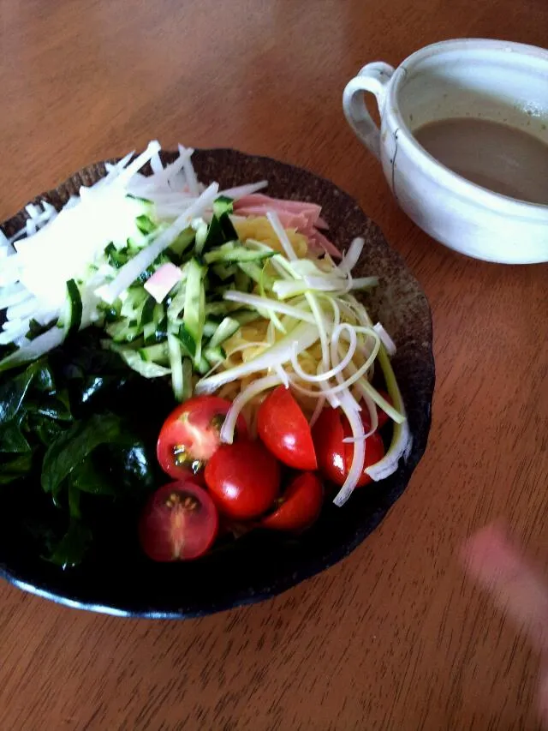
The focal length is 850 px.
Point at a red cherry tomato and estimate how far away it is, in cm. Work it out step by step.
Location: (193, 435)
Edges: (163, 470), (225, 399)
Apparent size = √((225 − 163)² + (470 − 399)²) = 94 px
Actual size ≈ 3.2 cm
Depth = focal length × actual size / apparent size = 850 × 3.2 / 94 = 28.9 cm
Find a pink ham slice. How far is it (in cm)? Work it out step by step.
Location: (290, 218)
Edges: (244, 196), (340, 253)
Apparent size = √((340 − 244)² + (253 − 196)²) = 112 px
Actual size ≈ 4.5 cm
Depth = focal length × actual size / apparent size = 850 × 4.5 / 112 = 34.2 cm
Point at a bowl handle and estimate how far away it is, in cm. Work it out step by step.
Location: (357, 104)
Edges: (364, 144), (371, 63)
Apparent size = √((371 − 364)² + (144 − 63)²) = 81 px
Actual size ≈ 3.3 cm
Depth = focal length × actual size / apparent size = 850 × 3.3 / 81 = 34.6 cm
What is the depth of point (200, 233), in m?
0.32
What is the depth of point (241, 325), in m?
0.32
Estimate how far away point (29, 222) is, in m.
0.34
